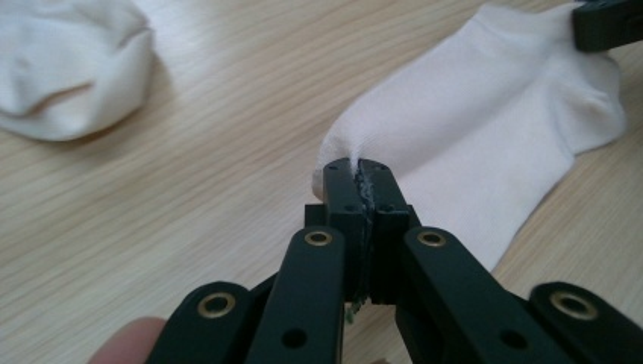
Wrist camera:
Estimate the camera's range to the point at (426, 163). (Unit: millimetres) About 135 millimetres.
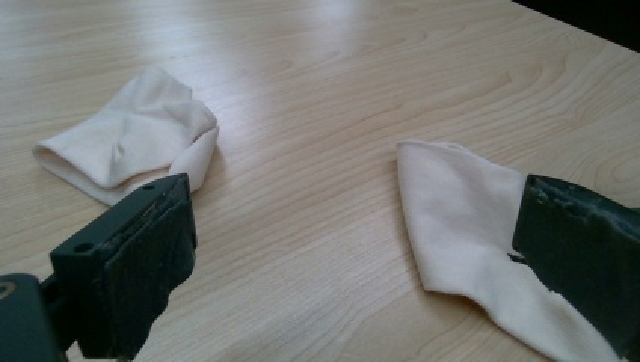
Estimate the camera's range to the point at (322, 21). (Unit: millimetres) About 357 millimetres.
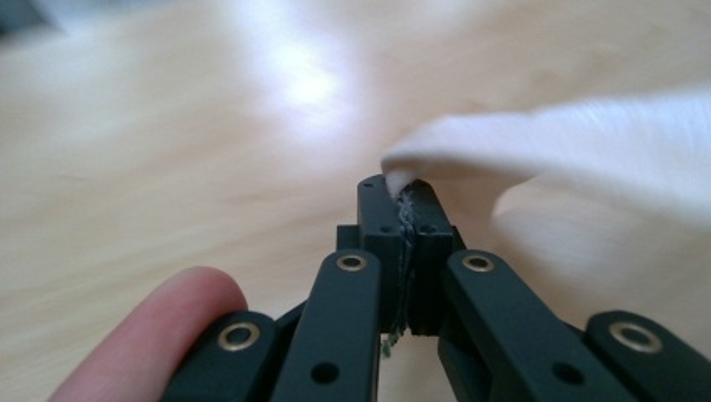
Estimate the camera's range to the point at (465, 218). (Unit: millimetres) About 150 millimetres.
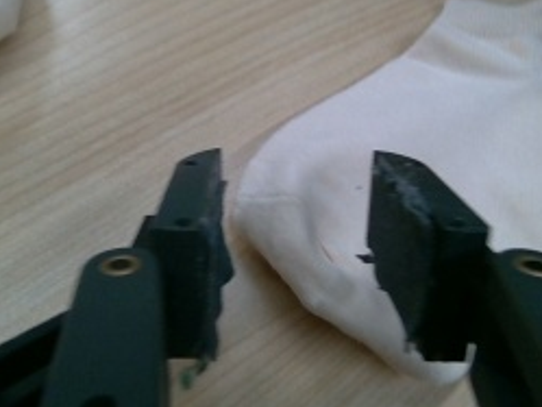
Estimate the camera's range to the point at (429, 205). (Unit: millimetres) About 81 millimetres.
